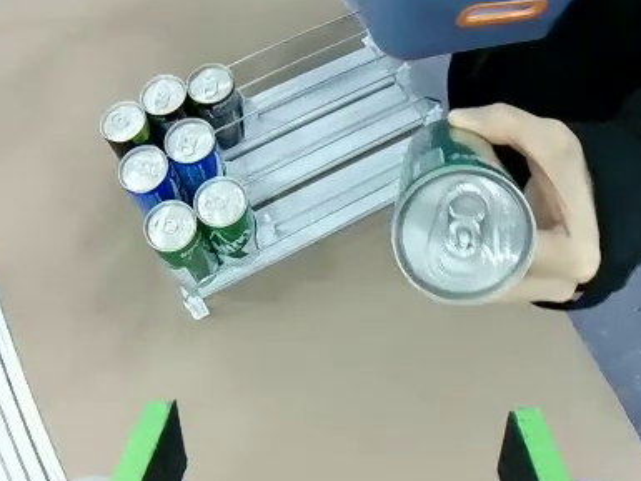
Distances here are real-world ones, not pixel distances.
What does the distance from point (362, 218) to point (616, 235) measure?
1.230 ft

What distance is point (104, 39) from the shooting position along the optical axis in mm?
807

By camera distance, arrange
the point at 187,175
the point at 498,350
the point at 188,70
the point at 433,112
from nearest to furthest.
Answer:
the point at 187,175, the point at 498,350, the point at 433,112, the point at 188,70

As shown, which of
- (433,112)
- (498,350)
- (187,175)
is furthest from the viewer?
(433,112)

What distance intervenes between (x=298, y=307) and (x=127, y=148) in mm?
258

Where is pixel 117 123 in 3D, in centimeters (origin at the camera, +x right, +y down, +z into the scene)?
(-21.8, -12.5, 61.0)

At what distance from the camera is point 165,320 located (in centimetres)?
66.4

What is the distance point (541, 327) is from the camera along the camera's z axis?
0.654 meters

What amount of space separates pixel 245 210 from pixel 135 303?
207mm

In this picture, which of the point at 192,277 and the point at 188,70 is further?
the point at 188,70

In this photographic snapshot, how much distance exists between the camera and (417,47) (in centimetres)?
47.2

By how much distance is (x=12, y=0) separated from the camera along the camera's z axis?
0.845 meters

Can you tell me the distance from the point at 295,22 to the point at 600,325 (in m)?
1.252

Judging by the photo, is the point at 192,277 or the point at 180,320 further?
the point at 180,320

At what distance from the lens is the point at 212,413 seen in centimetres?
62.8

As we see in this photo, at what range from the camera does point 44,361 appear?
647mm

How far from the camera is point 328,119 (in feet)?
2.442

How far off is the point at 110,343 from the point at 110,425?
3.71 inches

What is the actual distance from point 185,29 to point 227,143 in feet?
0.723

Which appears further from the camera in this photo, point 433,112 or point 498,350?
point 433,112

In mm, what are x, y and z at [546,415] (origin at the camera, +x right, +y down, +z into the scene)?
(254, 195, 619)

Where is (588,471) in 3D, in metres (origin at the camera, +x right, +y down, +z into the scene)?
(0.303, 0.261, 0.595)

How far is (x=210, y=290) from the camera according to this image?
0.668m
